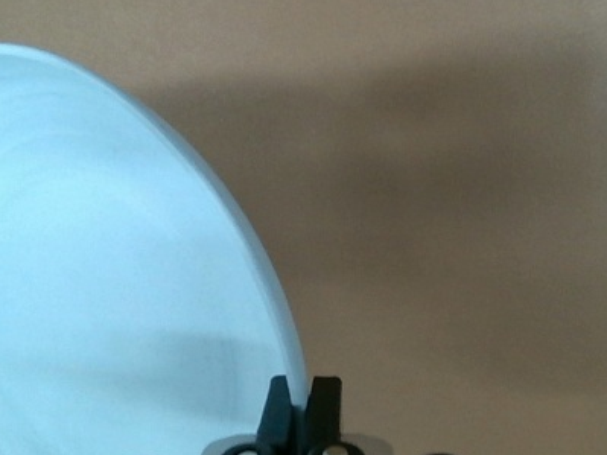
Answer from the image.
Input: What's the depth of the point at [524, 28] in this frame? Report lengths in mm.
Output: 291 mm
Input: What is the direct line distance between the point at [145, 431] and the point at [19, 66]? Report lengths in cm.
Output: 12.4 cm
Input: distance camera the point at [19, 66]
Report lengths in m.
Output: 0.163 m
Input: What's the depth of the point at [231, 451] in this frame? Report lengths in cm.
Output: 12.2 cm
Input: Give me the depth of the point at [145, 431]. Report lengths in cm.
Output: 20.7 cm
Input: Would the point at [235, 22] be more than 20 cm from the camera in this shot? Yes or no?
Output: yes
